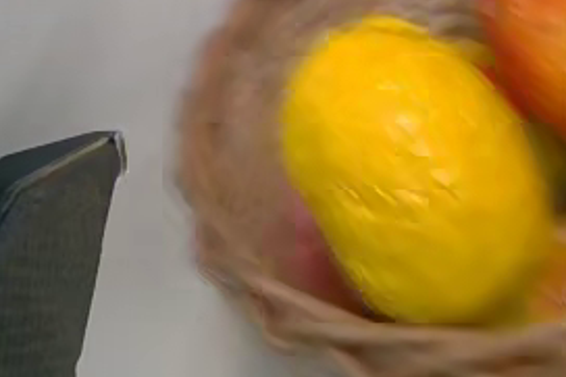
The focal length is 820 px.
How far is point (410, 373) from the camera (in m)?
0.15
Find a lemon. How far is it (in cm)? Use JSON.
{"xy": [410, 163], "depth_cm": 19.0}
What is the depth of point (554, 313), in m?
0.20
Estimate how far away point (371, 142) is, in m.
0.19
